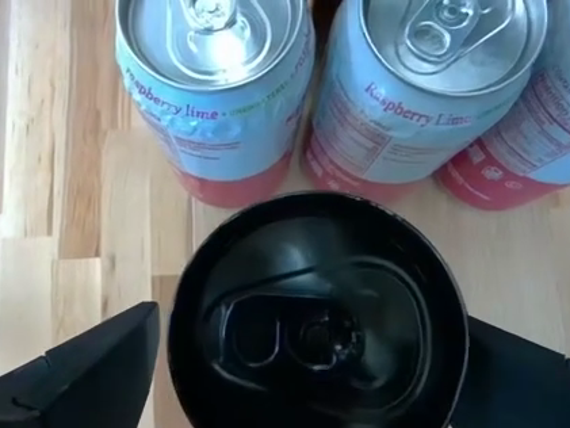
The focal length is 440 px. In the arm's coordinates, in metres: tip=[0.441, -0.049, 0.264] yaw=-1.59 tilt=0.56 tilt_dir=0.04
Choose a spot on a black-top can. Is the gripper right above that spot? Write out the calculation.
Black-top can: at (318, 332)
Spot straight below the gripper: (295, 323)
Gap right in the picture: about 0.003 m
Gap up in the picture: about -0.003 m
Picture right, in the arm's axes = (cos(yaw), sin(yaw)) = (cos(-1.59), sin(-1.59)) = (-0.019, -1.000)
Picture up, in the arm's axes = (-sin(yaw), cos(yaw)) = (1.000, -0.019)
Move = gap right * picture right + gap up * picture up = 0.003 * (-0.019, -1.000) + (-0.003) * (1.000, -0.019) = (-0.003, -0.003) m
Goal = tip + move = (0.441, -0.049) + (-0.003, -0.003) = (0.438, -0.052) m
Length of the move = sqrt((-0.003)^2 + (-0.003)^2) = 0.004 m
Lined up (within 0.02 m)? 0.004 < 0.02, so yes
